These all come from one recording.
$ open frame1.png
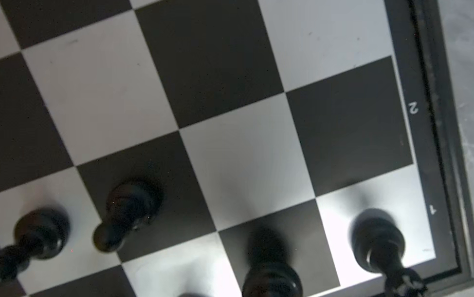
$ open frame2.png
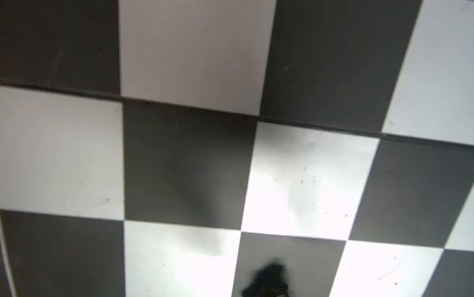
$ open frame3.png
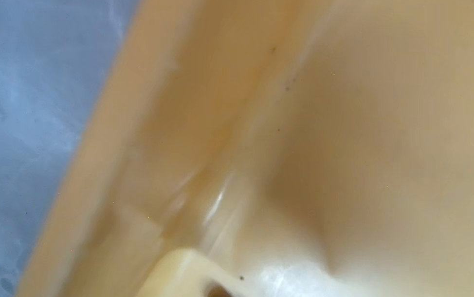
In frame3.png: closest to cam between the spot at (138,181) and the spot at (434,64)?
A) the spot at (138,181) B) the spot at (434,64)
B)

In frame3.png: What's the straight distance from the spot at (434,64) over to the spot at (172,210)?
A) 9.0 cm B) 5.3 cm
A)

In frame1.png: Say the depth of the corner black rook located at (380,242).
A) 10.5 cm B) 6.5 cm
A)

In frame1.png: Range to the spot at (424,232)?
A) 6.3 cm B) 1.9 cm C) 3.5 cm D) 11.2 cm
D)

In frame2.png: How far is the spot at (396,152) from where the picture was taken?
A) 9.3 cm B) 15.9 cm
A)

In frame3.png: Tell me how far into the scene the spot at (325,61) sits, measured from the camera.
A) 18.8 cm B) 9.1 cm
B)

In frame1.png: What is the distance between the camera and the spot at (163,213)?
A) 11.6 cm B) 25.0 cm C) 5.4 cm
A)

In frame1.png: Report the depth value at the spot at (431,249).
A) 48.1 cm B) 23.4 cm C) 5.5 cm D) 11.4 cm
D)

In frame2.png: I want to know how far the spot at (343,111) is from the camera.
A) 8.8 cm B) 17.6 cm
A)

